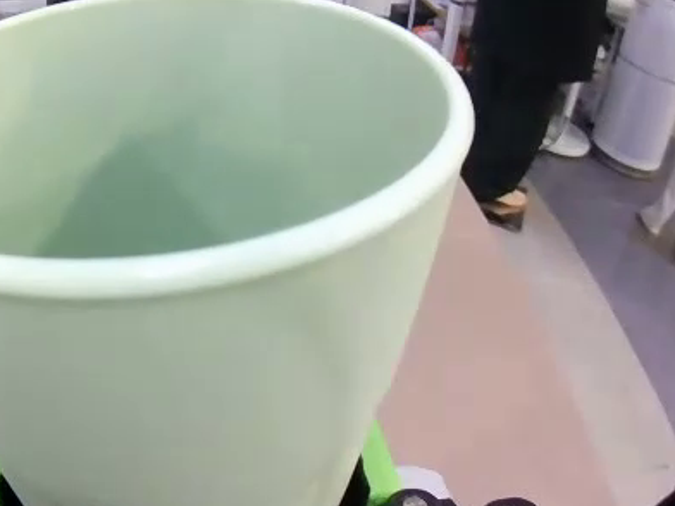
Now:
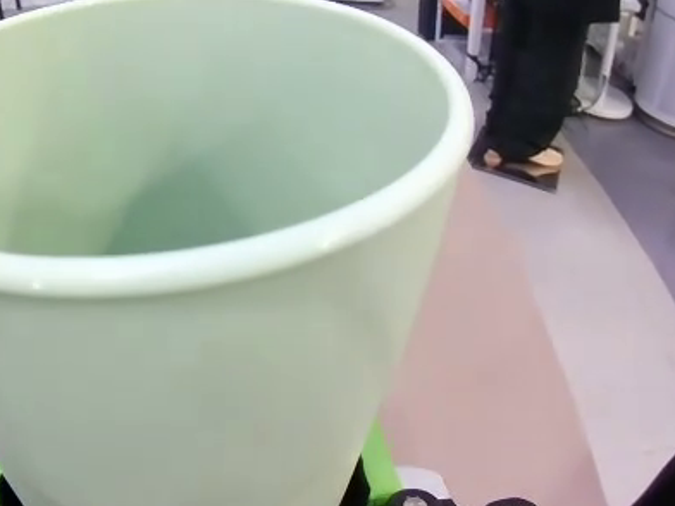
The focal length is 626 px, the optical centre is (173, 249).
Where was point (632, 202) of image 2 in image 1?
[589, 240]
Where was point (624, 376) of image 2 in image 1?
[583, 407]
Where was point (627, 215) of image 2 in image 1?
[585, 254]
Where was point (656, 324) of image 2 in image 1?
[611, 359]
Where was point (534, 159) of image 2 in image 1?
[501, 199]
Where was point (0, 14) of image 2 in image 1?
out of view
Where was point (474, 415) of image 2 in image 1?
out of view
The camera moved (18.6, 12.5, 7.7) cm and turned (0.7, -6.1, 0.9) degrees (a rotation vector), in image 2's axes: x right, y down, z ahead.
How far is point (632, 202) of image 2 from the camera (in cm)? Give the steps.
Match in image 1: (589, 240)
Lens distortion: too large to triangulate
Estimated depth ≈ 168.9 cm
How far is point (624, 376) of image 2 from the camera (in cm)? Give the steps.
Match in image 1: (583, 407)
Lens distortion: too large to triangulate
Estimated depth ≈ 119.1 cm
